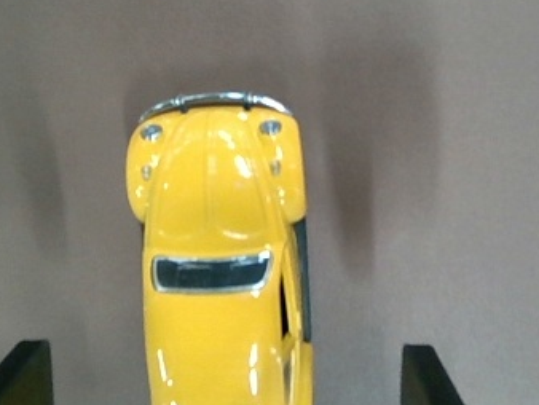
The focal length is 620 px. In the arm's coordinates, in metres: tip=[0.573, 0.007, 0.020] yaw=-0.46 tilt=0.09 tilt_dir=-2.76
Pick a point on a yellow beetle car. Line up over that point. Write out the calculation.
Yellow beetle car: pixel (222, 300)
Spot straight below the gripper: (232, 359)
Gap right in the image ≈ 0.000 m
Gap up in the image ≈ 0.022 m
Image right, in the arm's axes = (cos(yaw), sin(yaw)) = (cos(-0.46), sin(-0.46)) = (0.896, -0.444)
Image up, in the arm's axes = (-sin(yaw), cos(yaw)) = (0.444, 0.896)
Move = gap right * image right + gap up * image up = 0.000 * (0.896, -0.444) + 0.022 * (0.444, 0.896) = (0.010, 0.020) m
Goal = tip + move = (0.573, 0.007) + (0.010, 0.020) = (0.583, 0.027) m
Distance to move = sqrt(0.010^2 + 0.020^2) = 0.022 m
Already lined up (within 0.02 m)? 0.022 >= 0.02, so no
